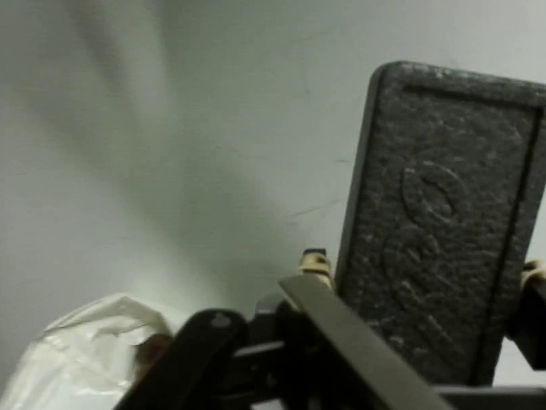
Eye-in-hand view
Q: Distance of the spot at (396, 303) from the lens? Tell me briefly.
A: The spot at (396, 303) sits about 0.134 m away.
Q: Find how much deeper the spot at (106, 171) is than the spot at (461, 83) in this image. Tell me briefly.
A: About 0.207 m.
Q: What depth would a depth sensor at the camera report for the spot at (506, 187)? Tell me briefly.
A: 0.127 m, roughly.
Q: Please compare the dark grey rectangular block at (447, 184) and the spot at (7, 98) and say which is nearer to the camera. Tell me briefly.
A: That would be the dark grey rectangular block at (447, 184).
Q: how about the spot at (183, 165), is it farther than 0.2 m from the camera
True or false?
A: true
Q: What distance separates the spot at (148, 129) from the camera? Tell me briefly.
A: Looks like 0.309 m.
